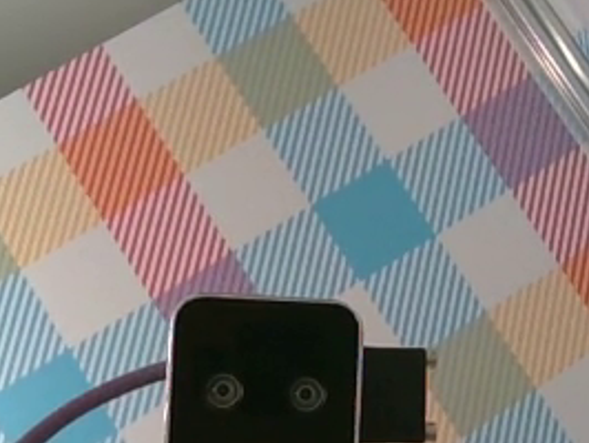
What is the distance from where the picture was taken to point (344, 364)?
18.8 cm

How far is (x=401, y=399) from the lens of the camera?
195 mm

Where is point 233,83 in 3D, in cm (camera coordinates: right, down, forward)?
(-5.8, -13.2, 86.8)

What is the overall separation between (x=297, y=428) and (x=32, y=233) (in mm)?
679

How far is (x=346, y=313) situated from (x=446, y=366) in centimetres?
64.1

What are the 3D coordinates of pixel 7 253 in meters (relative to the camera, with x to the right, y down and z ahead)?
(-0.264, 0.031, 0.812)

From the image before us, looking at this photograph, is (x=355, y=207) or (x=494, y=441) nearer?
(x=494, y=441)

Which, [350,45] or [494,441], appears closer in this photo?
[494,441]

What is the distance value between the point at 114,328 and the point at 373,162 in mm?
293

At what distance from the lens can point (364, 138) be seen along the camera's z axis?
861 millimetres

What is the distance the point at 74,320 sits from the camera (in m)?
0.799

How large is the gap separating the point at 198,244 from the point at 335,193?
0.459ft

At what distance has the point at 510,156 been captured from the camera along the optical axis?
0.864 m

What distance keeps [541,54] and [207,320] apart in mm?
759

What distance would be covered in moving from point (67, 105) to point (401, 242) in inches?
13.57

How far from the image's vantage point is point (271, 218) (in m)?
0.835

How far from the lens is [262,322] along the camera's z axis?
18.9 cm

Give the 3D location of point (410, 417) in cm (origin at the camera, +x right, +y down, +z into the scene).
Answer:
(2.7, 4.5, 19.5)

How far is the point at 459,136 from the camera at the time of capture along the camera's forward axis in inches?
34.12

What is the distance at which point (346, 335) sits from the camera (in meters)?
0.189

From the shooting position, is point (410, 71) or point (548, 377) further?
point (410, 71)
